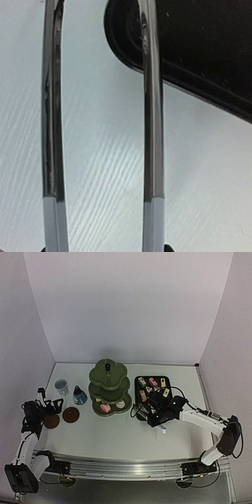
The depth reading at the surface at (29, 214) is 25.3 centimetres.
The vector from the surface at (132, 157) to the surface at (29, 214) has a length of 11.6 centimetres.
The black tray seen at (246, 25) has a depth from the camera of 20.7 centimetres.
